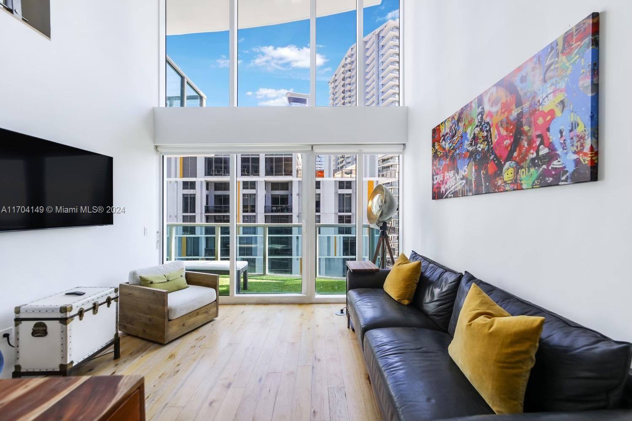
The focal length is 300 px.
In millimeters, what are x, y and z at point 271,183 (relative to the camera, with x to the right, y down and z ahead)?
(-603, -367, 4102)

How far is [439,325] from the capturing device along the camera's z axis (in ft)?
7.12

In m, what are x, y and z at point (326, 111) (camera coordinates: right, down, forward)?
(0.13, -1.28, 3.85)

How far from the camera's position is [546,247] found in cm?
154

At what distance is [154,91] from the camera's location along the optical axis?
392 cm

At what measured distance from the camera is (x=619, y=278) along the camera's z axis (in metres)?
1.18

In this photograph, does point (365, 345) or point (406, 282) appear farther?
point (406, 282)

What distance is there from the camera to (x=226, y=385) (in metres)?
2.18

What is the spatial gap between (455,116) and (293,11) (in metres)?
2.93

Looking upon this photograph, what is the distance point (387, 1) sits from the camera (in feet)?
13.2

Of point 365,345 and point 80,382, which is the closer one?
point 80,382

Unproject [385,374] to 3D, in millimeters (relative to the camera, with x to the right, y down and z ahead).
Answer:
(358, 848, 1547)

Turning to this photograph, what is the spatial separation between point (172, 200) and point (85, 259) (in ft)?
5.12

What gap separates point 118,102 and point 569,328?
4.06 meters

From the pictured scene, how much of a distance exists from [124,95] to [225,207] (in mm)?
1707

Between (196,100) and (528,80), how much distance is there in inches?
149

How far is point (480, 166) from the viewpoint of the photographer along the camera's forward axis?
2.09 m

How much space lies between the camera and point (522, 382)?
1.18 metres

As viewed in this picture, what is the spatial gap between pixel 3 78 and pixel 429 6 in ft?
12.0

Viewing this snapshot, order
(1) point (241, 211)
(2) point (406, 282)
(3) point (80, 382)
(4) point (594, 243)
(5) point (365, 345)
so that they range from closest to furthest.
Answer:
(3) point (80, 382) → (4) point (594, 243) → (5) point (365, 345) → (2) point (406, 282) → (1) point (241, 211)

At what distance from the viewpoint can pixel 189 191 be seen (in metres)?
4.18

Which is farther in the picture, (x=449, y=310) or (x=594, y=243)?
(x=449, y=310)

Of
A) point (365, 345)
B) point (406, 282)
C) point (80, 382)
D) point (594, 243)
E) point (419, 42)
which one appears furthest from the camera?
point (419, 42)
